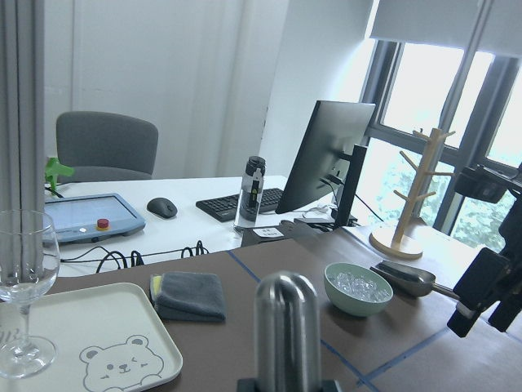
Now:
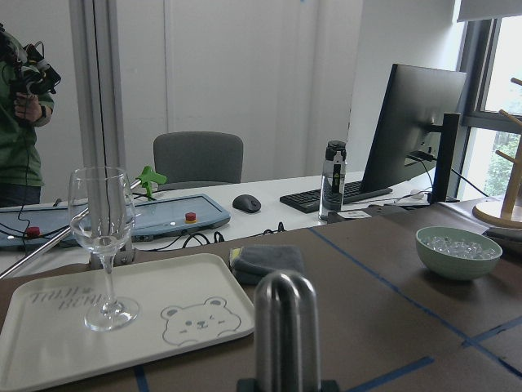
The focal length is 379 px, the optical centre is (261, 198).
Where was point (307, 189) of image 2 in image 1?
[223, 194]
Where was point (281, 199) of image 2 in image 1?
[198, 204]
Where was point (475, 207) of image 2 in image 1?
[371, 234]
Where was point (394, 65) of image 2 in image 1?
[318, 101]
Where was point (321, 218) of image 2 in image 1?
[236, 229]
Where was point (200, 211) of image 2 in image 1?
[112, 216]
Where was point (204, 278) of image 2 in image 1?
[124, 313]
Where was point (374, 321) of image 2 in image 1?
hidden
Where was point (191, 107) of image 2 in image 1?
[101, 80]
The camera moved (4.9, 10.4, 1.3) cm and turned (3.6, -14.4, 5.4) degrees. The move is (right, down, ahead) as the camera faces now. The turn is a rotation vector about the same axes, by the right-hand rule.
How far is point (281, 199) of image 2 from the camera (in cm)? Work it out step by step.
In image 1: (198, 204)
Lens distortion: small
With the camera's turn undone = (198, 204) rotated by (-3.6, 14.4, -5.4) degrees = (296, 229)
Parallax in y = 229 − 199 = 30 px
Pixels from centre = 229 − 198 = 31 px
Depth = (focal length × move down − pixels from centre × move ahead) / parallax = (379 × 10.4 − 31 × 1.3) / 30 = (3941.6 − 40.3) / 30 = 3901.3 / 30 = 130.0 cm
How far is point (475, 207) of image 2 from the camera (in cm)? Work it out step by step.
In image 1: (371, 234)
Lens distortion: small
With the camera's turn undone = (371, 234) rotated by (-3.6, 14.4, -5.4) degrees = (491, 247)
Parallax in y = 247 − 207 = 40 px
Pixels from centre = 247 − 198 = 49 px
Depth = (focal length × move down − pixels from centre × move ahead) / parallax = (379 × 10.4 − 49 × 1.3) / 40 = (3941.6 − 63.7) / 40 = 3877.9 / 40 = 96.9 cm
